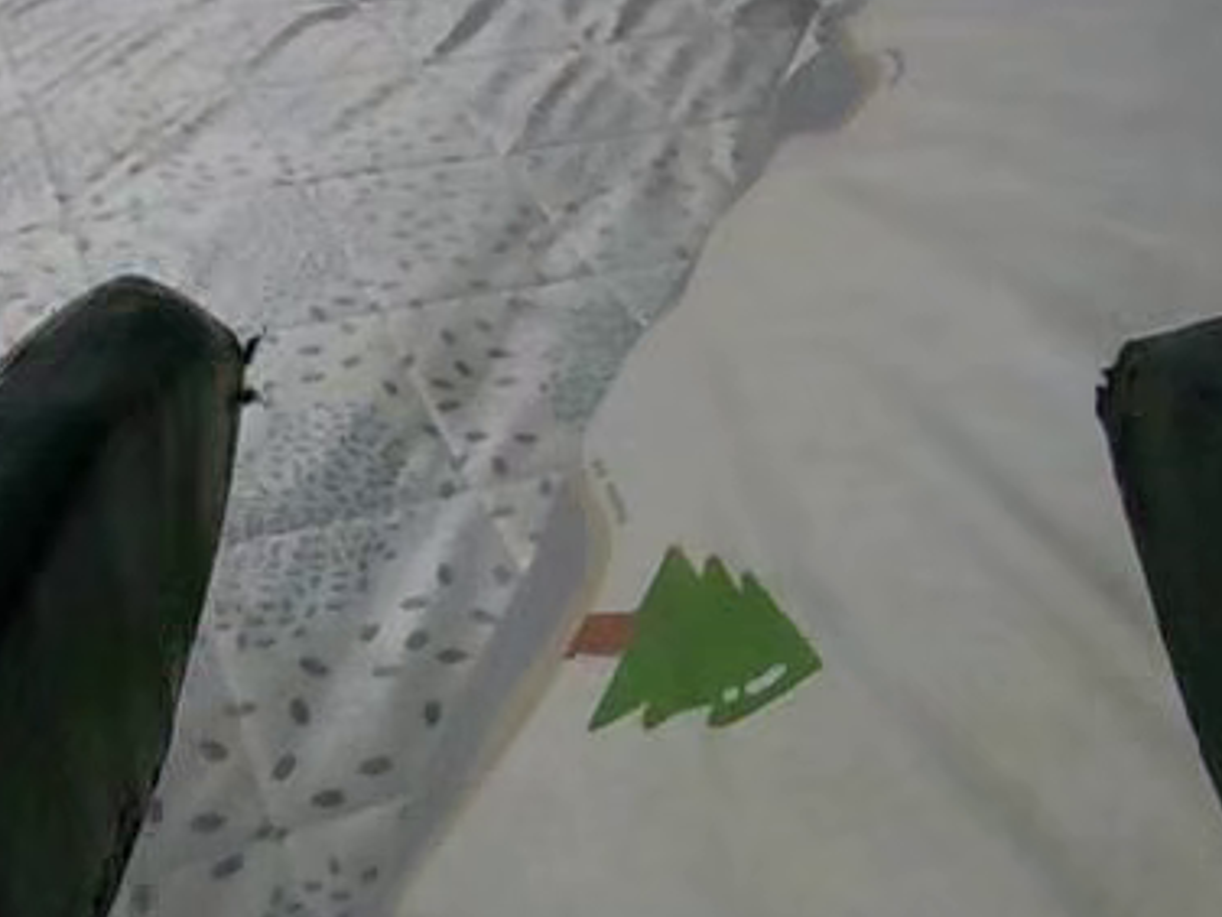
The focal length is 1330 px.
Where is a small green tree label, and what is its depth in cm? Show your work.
Position in the image: (697, 642)
Edges: (598, 730), (768, 589)
Apparent size = √((768 − 598)² + (730 − 589)²) = 221 px
Real size ≈ 3.9 cm
Distance = focal length × real size / apparent size = 1330 × 3.9 / 221 = 23.5 cm
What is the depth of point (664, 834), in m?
0.210
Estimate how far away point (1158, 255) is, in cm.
27.8
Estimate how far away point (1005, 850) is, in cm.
18.5
